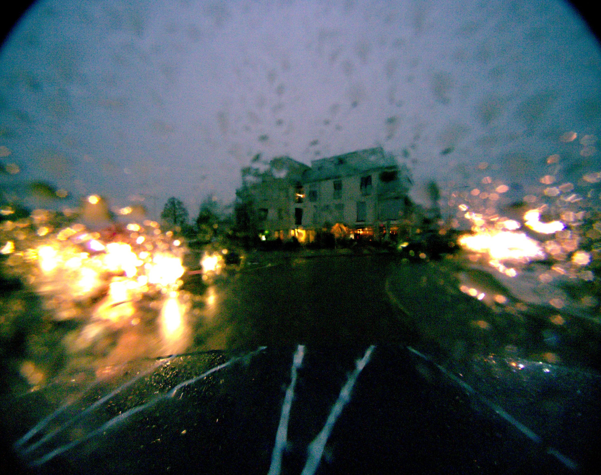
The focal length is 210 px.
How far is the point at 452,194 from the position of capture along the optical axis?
29699 millimetres

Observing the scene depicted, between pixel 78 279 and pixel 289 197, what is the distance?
25.3m

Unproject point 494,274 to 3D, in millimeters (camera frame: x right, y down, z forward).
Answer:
(6325, 1120, 6921)

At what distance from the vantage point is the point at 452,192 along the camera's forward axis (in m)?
29.7

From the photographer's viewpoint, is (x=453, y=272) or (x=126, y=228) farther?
(x=126, y=228)

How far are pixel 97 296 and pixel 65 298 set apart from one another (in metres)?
0.70

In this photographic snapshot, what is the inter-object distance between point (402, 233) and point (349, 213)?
667 cm

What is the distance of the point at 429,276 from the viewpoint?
7.84 metres

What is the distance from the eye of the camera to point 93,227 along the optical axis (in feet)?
180

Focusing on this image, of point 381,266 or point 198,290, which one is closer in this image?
point 198,290

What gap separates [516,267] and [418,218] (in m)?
37.2

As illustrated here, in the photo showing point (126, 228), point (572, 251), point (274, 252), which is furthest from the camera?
point (126, 228)

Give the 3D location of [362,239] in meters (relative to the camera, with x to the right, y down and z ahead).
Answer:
(9.75, -0.10, 33.52)

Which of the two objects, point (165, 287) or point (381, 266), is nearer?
point (165, 287)

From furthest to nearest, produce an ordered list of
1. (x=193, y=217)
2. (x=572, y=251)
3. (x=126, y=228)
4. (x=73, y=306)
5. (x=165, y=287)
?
(x=126, y=228)
(x=193, y=217)
(x=572, y=251)
(x=165, y=287)
(x=73, y=306)

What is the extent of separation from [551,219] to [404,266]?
302 feet

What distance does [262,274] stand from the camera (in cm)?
945

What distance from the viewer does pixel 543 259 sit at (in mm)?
7649

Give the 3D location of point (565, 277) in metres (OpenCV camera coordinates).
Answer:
(7.26, 1.04, 5.80)

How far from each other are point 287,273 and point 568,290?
326 inches

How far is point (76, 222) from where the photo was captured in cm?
5197

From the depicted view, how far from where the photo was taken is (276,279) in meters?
8.24

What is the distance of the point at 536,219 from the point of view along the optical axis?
71.2m
